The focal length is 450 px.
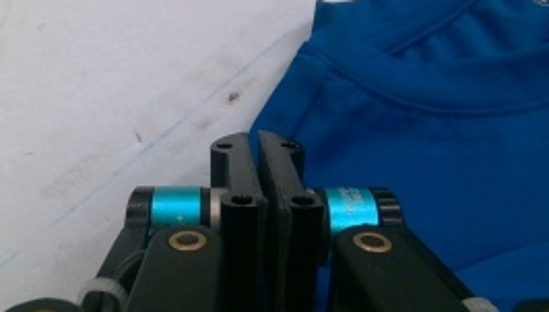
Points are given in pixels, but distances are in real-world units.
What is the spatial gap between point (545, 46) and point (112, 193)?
5.19 inches

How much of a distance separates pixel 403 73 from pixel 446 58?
0.067 feet

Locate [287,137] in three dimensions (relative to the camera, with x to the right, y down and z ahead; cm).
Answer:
(0.3, -0.4, 10.7)

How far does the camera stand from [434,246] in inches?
4.52

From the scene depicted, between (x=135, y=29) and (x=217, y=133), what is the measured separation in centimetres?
4.6

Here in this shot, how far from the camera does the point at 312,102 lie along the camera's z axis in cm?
12.4

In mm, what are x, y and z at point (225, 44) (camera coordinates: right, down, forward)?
(-16, -35, 141)

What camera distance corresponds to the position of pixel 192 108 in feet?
0.42

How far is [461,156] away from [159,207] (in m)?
0.09

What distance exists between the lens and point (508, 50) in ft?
0.48

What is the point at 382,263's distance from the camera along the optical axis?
72 mm

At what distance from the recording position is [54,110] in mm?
121

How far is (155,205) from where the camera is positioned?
0.09 meters

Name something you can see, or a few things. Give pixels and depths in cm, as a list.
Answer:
- shirt (479,127): 13.3 cm

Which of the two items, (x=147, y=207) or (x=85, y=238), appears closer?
(x=147, y=207)

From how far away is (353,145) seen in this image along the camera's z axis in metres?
0.13

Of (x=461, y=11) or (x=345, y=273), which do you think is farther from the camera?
(x=461, y=11)

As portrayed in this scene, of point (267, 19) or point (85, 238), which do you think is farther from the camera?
point (267, 19)
